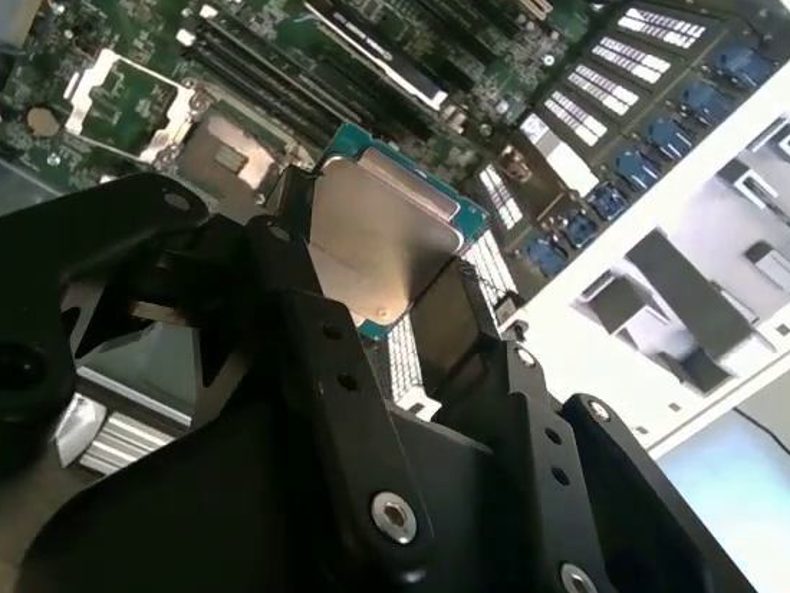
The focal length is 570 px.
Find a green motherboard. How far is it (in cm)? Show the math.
Position in the image: (295, 27)
Edges: (22, 55), (565, 55)
Apparent size = 565 - 22 = 543 px
Physical size ≈ 34.9 cm
Depth = focal length * physical size / apparent size = 570 * 34.9 / 543 = 36.6 cm
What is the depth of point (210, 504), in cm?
6.3
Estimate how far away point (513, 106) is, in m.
0.380
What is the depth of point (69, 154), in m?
0.393
